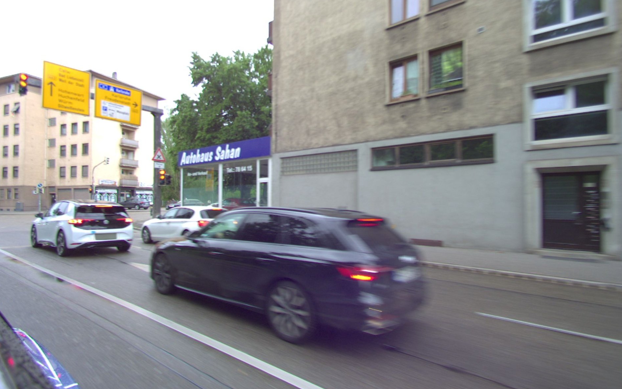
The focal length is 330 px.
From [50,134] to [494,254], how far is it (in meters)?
56.3

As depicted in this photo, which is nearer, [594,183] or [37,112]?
[594,183]

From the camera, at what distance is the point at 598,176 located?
28.9 feet

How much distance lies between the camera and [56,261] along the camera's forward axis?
8113 millimetres

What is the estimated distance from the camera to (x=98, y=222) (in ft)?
29.3

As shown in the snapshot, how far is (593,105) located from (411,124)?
189 inches

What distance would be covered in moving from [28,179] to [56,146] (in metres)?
5.46

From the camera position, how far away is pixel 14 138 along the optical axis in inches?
1745

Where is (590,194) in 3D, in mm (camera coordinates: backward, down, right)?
(-8913, 8, 7448)

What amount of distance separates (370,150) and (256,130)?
16.9m

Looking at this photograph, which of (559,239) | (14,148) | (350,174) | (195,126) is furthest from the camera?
(14,148)

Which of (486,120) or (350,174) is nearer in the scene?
(486,120)

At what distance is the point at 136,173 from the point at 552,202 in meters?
51.8

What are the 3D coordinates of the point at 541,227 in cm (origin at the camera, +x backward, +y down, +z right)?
(-931, 90, 643)

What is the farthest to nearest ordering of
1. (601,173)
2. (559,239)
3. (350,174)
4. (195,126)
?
(195,126) → (350,174) → (559,239) → (601,173)

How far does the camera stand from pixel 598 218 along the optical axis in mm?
8802

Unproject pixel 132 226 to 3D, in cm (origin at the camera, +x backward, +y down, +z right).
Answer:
(-976, 92, -534)

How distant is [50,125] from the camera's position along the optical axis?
4598 cm

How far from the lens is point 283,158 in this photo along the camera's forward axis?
607 inches

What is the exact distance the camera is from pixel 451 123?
10.7 meters

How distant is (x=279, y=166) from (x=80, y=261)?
8903 millimetres

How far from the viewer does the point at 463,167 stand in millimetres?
10520

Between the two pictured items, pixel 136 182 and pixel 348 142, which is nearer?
pixel 348 142
